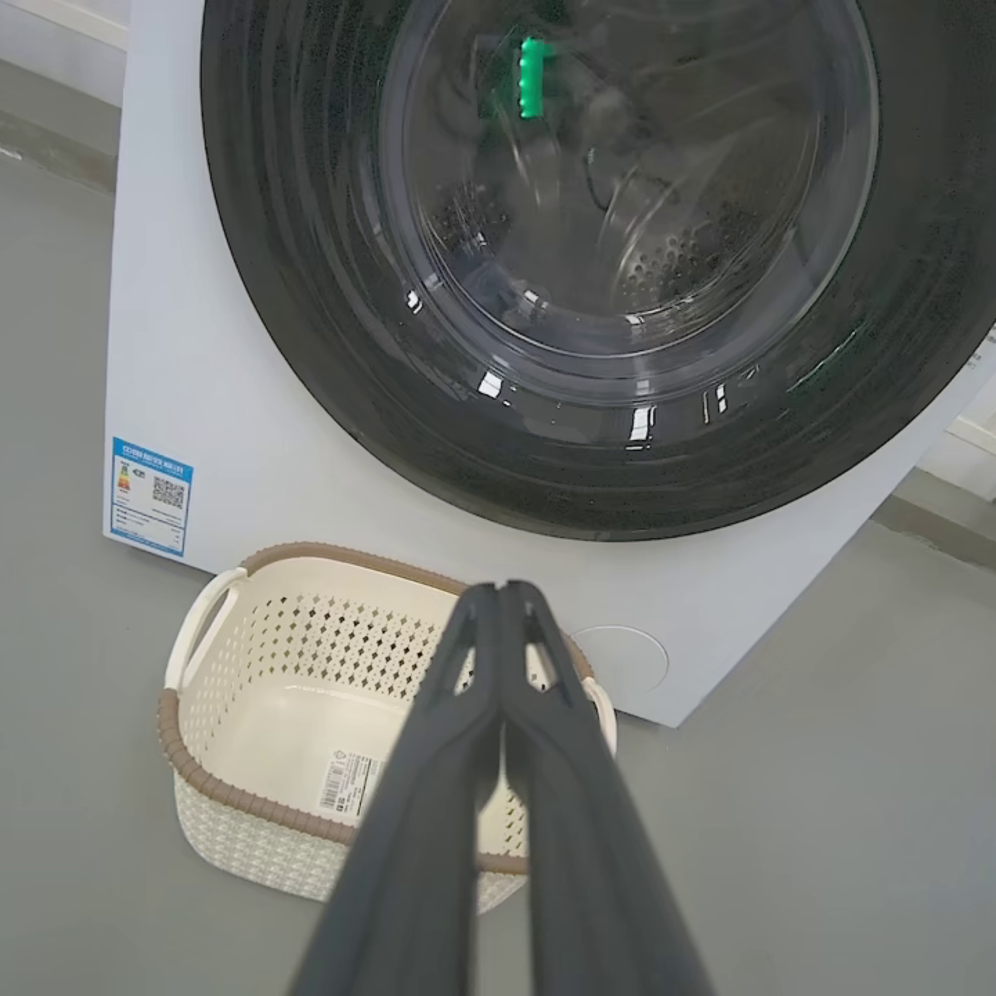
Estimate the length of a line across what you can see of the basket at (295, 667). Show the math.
Real span ≈ 22.3 cm
Endpoints: (210, 862), (348, 549)
Span in the image = √((348 − 210)² + (862 − 549)²) = 342 px
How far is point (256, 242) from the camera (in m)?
0.403
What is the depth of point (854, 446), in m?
0.436
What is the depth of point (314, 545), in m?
0.514
